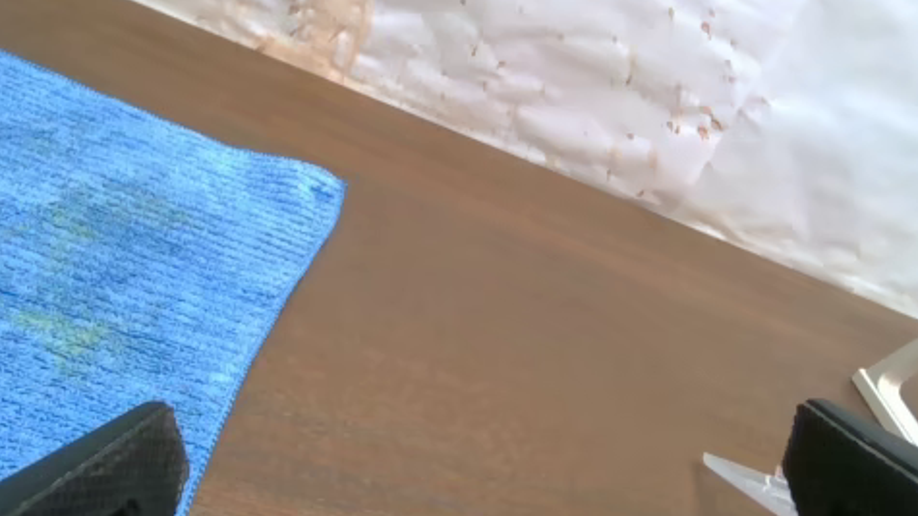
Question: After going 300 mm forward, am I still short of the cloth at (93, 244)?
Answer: no

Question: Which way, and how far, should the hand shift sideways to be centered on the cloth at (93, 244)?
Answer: 0.201 m left

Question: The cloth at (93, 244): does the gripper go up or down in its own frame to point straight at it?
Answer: down

